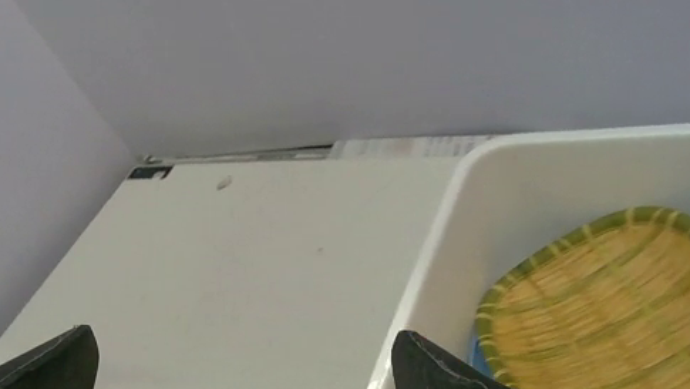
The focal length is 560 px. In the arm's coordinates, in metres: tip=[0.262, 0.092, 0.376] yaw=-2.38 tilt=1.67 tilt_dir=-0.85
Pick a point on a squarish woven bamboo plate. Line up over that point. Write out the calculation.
Squarish woven bamboo plate: at (603, 325)
Going straight down, the gripper lands: below the picture
Gap right in the picture ≈ 0.141 m
Gap up in the picture ≈ 0.165 m
Picture right, in the arm's axes = (cos(yaw), sin(yaw)) = (cos(-2.38), sin(-2.38)) = (-0.724, -0.690)
Picture up, in the arm's axes = (-sin(yaw), cos(yaw)) = (0.690, -0.724)
Move = gap right · picture right + gap up · picture up = 0.141 · (-0.724, -0.690) + 0.165 · (0.690, -0.724) = (0.012, -0.217) m
Goal = tip + move = (0.262, 0.092) + (0.012, -0.217) = (0.274, -0.125) m
Length of the move = √(0.012² + (-0.217)²) = 0.217 m
Lined up to begin with (within 0.02 m)? 0.217 ≥ 0.02, so no
